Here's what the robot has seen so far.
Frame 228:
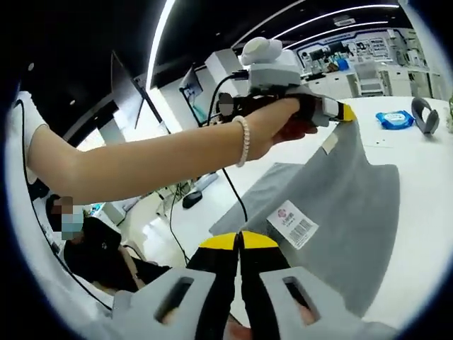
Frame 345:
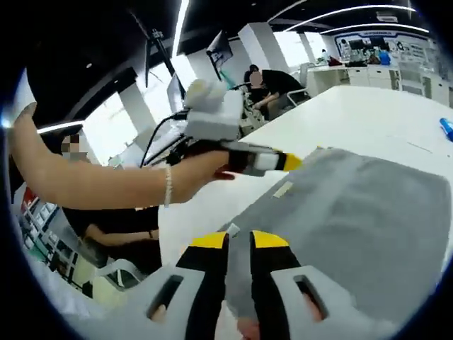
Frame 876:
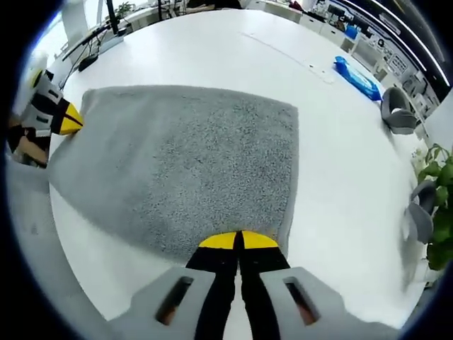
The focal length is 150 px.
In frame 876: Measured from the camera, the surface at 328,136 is 0.2 metres away.
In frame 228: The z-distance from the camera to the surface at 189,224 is 0.5 metres.
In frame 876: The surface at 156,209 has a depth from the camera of 0.1 metres.
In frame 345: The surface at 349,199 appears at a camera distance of 0.2 metres.
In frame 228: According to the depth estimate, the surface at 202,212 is 0.5 metres from the camera.
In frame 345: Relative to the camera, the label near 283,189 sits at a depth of 0.3 metres.
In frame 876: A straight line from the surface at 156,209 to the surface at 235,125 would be 0.1 metres long.
